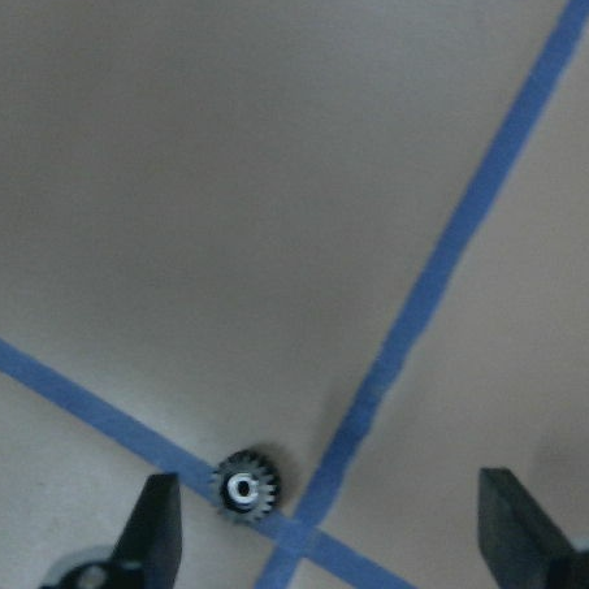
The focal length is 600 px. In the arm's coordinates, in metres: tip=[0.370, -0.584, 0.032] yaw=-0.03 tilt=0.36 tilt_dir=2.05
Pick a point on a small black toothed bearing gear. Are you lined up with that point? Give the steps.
Small black toothed bearing gear: at (246, 479)
Spot straight below the gripper: (339, 477)
Offset right in the image: about -0.029 m
Offset up in the image: about 0.000 m
Image right, in the arm's axes = (cos(yaw), sin(yaw)) = (cos(-0.03), sin(-0.03)) = (1.000, -0.030)
Image up, in the arm's axes = (-sin(yaw), cos(yaw)) = (0.030, 1.000)
Move = offset right * image right + offset up * image up = -0.029 * (1.000, -0.030) + 0.000 * (0.030, 1.000) = (-0.029, 0.001) m
Target = tip + move = (0.370, -0.584) + (-0.029, 0.001) = (0.341, -0.583) m
Distance to move = sqrt((-0.029)^2 + 0.001^2) = 0.029 m
Lined up (within 0.02 m)? 0.029 >= 0.02, so no
